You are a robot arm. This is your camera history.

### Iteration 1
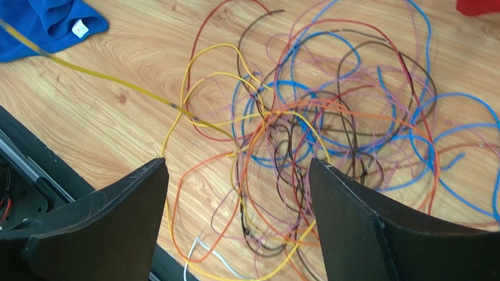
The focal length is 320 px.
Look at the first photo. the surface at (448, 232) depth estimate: 62 mm

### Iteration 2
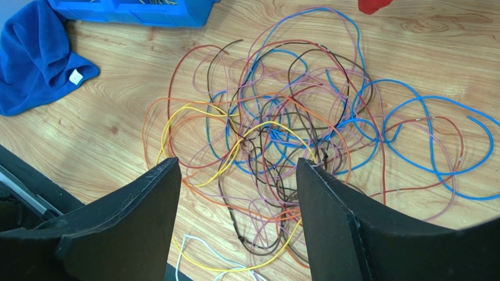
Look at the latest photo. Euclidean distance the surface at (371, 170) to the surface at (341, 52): 144 mm
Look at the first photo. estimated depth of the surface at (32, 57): 485 mm
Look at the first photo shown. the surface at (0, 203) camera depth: 414 mm
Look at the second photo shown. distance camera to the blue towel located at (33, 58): 555 mm
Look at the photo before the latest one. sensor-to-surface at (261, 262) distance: 318 mm
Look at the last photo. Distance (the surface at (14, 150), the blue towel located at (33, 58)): 172 mm
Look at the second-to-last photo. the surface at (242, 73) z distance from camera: 367 mm
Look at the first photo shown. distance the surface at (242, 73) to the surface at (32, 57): 367 mm
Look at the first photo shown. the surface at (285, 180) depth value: 326 mm
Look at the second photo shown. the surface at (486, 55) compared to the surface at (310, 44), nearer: the surface at (486, 55)
